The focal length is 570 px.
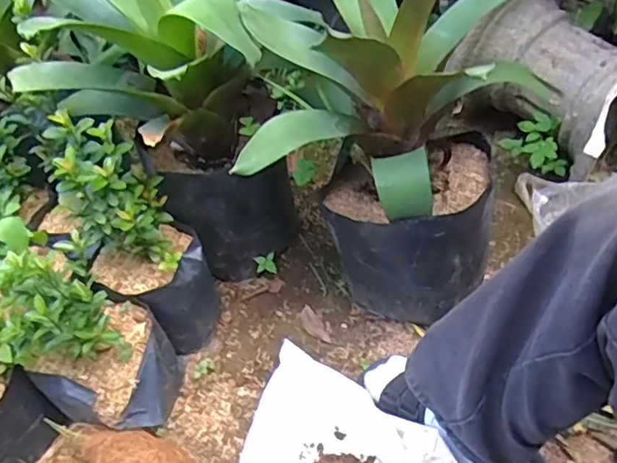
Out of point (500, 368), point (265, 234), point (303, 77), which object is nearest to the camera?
point (500, 368)

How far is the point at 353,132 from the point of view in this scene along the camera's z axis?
0.700 m

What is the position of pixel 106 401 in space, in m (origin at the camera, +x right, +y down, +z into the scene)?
(-0.246, 0.207, 0.709)

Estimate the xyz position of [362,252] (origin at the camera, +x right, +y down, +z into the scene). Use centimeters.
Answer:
(7.2, 2.8, 75.6)

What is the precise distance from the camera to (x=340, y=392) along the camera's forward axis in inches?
29.75

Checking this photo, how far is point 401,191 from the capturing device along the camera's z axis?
654mm

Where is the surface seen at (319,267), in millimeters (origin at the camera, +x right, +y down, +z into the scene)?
(18, 59, 943)

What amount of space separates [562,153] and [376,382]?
0.515m

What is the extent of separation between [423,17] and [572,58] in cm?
44.0

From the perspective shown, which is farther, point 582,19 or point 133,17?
point 582,19

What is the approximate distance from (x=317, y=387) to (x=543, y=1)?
0.735m

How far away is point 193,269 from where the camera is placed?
2.696 ft

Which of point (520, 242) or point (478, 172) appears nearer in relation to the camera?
point (478, 172)

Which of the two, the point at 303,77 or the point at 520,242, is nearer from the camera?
the point at 303,77

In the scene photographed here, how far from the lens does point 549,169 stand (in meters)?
0.976

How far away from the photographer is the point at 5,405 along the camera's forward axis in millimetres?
719

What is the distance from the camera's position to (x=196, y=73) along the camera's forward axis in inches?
30.25

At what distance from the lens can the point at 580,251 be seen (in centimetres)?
37.0

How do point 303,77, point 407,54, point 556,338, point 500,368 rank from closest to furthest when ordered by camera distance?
point 556,338, point 500,368, point 407,54, point 303,77

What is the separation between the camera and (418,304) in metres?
0.797

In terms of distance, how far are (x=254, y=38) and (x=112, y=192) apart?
0.851 ft

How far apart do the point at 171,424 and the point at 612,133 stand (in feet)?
2.851

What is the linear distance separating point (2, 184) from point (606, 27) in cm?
113.0
